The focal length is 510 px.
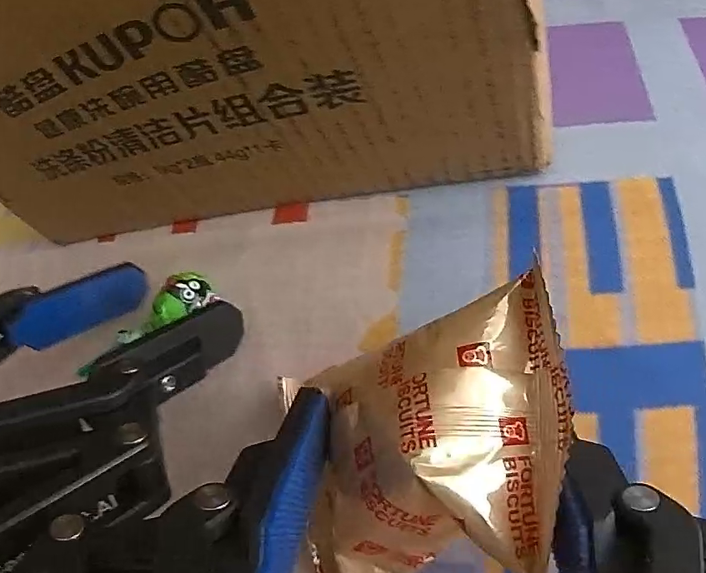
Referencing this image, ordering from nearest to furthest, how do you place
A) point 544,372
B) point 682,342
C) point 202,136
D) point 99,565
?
point 99,565 → point 544,372 → point 682,342 → point 202,136

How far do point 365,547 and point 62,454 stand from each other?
67 millimetres

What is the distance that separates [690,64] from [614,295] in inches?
4.13

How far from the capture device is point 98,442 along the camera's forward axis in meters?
0.093

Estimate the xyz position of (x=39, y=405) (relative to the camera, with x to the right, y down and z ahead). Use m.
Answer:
(-0.072, 0.027, 0.099)

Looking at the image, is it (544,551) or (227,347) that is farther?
(227,347)

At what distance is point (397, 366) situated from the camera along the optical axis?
0.339 ft

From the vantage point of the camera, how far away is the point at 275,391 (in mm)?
154

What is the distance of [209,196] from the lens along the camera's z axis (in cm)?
18.1

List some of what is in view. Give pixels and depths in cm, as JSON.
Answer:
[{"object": "biscuit packet", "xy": [460, 430], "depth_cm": 8.9}]

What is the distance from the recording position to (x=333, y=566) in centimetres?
11.0

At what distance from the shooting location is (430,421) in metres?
0.091

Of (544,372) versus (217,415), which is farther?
(217,415)

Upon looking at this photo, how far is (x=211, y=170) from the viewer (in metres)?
0.165

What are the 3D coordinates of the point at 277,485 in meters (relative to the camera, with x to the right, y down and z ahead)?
(-0.014, 0.035, 0.086)

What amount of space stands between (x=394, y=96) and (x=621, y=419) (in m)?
0.102

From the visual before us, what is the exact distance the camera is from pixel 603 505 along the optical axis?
7.3 centimetres
